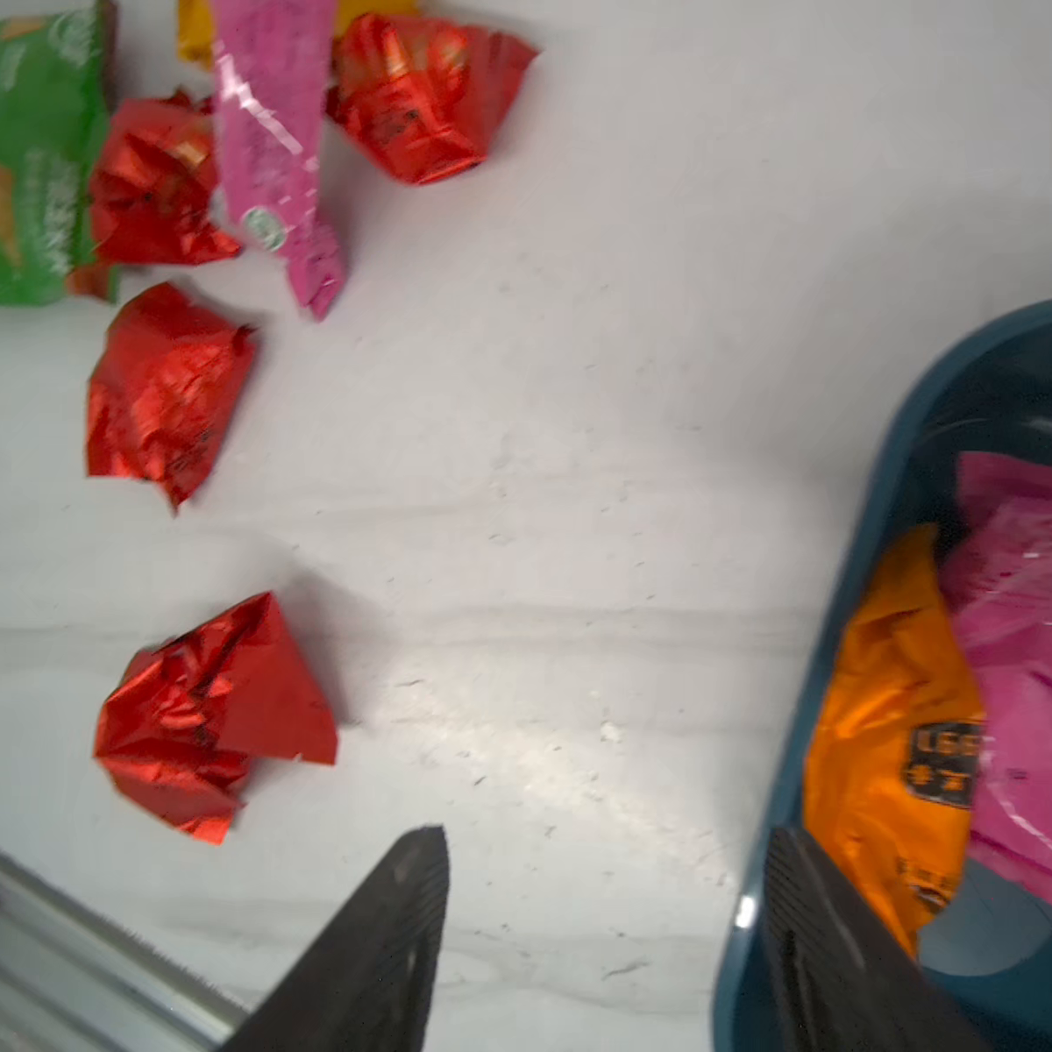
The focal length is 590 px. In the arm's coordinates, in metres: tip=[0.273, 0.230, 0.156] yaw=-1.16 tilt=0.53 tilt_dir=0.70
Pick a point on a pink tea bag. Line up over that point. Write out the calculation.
Pink tea bag: pixel (274, 34)
Going straight down, the gripper lands at: (671, 680)
Error right in the image ≈ -0.129 m
Error up in the image ≈ 0.207 m
Image right, in the arm's axes = (cos(yaw), sin(yaw)) = (cos(-1.16), sin(-1.16)) = (0.399, -0.917)
Image up, in the arm's axes = (-sin(yaw), cos(yaw)) = (0.917, 0.399)
Move = error right × image right + error up × image up = -0.129 × (0.399, -0.917) + 0.207 × (0.917, 0.399) = (0.138, 0.201) m
Target = tip + move = (0.273, 0.230) + (0.138, 0.201) = (0.411, 0.431) m
Length of the move = √(0.138² + 0.201²) = 0.244 m
Lined up before the move (within 0.02 m)? 0.244 ≥ 0.02, so no
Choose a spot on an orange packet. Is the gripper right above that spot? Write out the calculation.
Orange packet: pixel (900, 728)
Going straight down, the gripper lands at: (671, 680)
Error right in the image ≈ 0.067 m
Error up in the image ≈ 0.003 m
Image right, in the arm's axes = (cos(yaw), sin(yaw)) = (cos(-1.16), sin(-1.16)) = (0.399, -0.917)
Image up, in the arm's axes = (-sin(yaw), cos(yaw)) = (0.917, 0.399)
Move = error right × image right + error up × image up = 0.067 × (0.399, -0.917) + 0.003 × (0.917, 0.399) = (0.029, -0.060) m
Target = tip + move = (0.273, 0.230) + (0.029, -0.060) = (0.302, 0.170) m
Length of the move = √(0.029² + (-0.060)²) = 0.067 m
Lined up (within 0.02 m)? 0.067 ≥ 0.02, so no
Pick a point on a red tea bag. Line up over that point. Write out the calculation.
Red tea bag: pixel (175, 363)
Going straight down, the gripper lands at: (671, 680)
Error right in the image ≈ -0.208 m
Error up in the image ≈ 0.118 m
Image right, in the arm's axes = (cos(yaw), sin(yaw)) = (cos(-1.16), sin(-1.16)) = (0.399, -0.917)
Image up, in the arm's axes = (-sin(yaw), cos(yaw)) = (0.917, 0.399)
Move = error right × image right + error up × image up = -0.208 × (0.399, -0.917) + 0.118 × (0.917, 0.399) = (0.025, 0.238) m
Target = tip + move = (0.273, 0.230) + (0.025, 0.238) = (0.298, 0.468) m
Length of the move = √(0.025² + 0.238²) = 0.239 m
Lined up before the move (within 0.02 m)? 0.239 ≥ 0.02, so no
